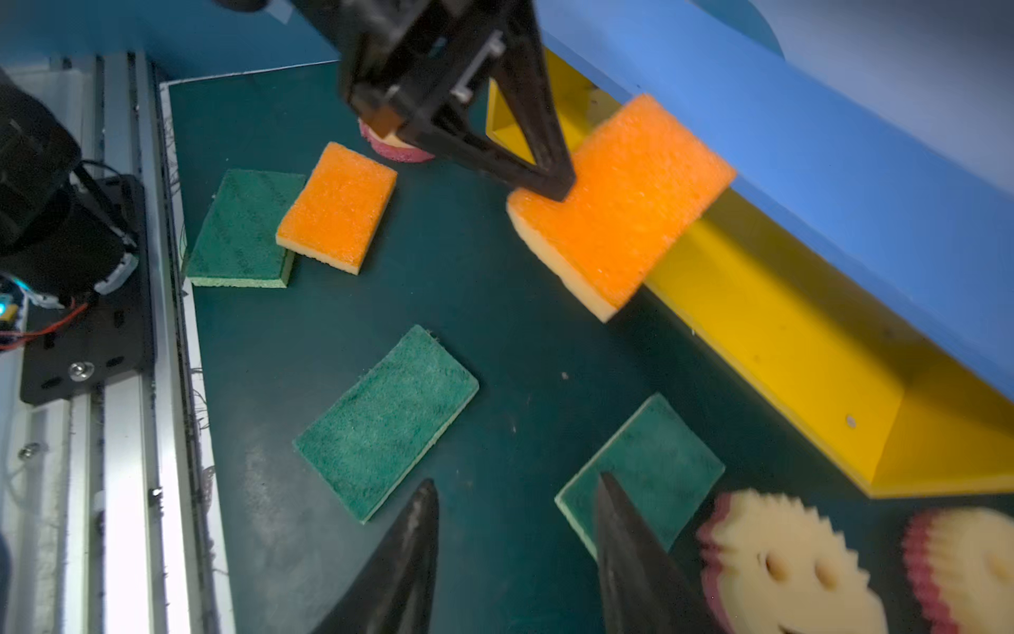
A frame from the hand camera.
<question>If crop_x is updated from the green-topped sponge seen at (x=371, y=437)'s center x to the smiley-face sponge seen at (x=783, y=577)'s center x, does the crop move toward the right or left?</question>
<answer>right</answer>
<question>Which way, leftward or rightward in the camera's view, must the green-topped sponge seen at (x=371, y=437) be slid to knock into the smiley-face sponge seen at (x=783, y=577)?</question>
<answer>rightward</answer>
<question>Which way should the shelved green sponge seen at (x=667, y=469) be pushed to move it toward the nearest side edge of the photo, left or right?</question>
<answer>right</answer>
